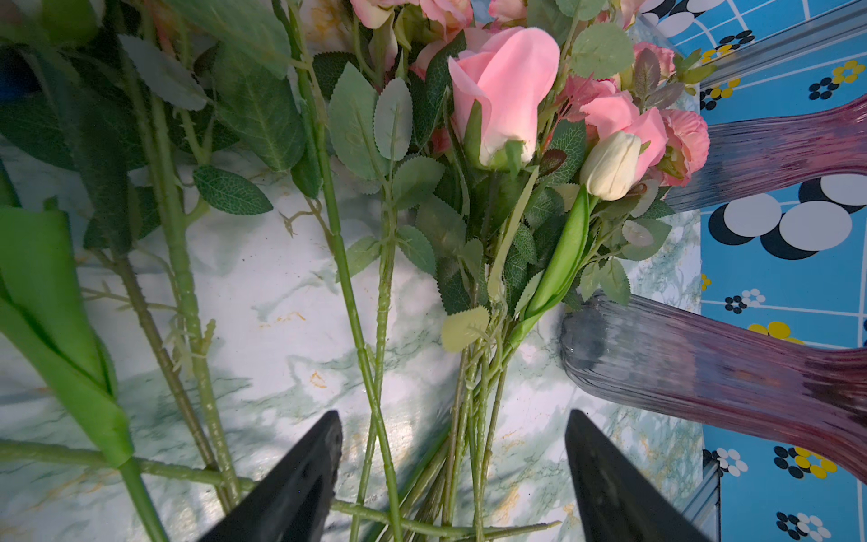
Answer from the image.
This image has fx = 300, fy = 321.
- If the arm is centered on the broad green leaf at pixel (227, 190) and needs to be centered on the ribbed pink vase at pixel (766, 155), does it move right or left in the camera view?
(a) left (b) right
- b
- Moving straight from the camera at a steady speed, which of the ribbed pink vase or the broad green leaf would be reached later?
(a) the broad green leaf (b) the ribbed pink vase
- b
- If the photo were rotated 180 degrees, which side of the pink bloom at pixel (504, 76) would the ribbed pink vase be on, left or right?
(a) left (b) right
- a
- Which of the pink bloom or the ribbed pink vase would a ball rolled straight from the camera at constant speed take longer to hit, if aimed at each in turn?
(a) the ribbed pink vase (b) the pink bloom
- a
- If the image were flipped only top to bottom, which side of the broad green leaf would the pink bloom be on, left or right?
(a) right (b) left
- a
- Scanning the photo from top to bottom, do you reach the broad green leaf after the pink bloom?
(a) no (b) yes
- b
